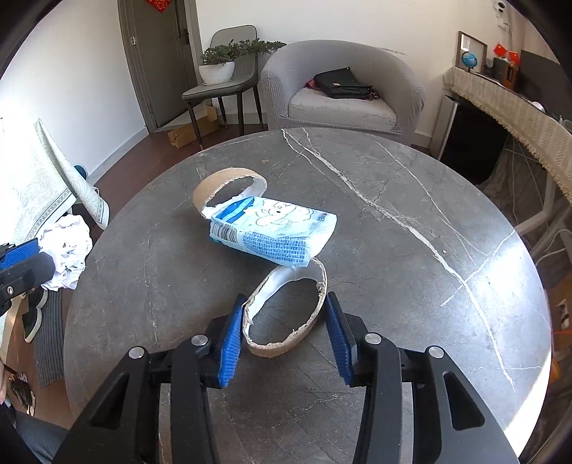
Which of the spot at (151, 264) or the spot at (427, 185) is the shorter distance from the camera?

The spot at (151, 264)

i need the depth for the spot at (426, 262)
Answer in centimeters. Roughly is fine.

14 cm

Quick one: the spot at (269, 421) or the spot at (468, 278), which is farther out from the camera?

The spot at (468, 278)

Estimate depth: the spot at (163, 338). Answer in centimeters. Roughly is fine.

12 cm

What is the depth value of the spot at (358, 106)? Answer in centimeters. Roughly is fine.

79 cm

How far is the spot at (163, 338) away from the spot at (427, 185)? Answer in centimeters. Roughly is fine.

28 cm

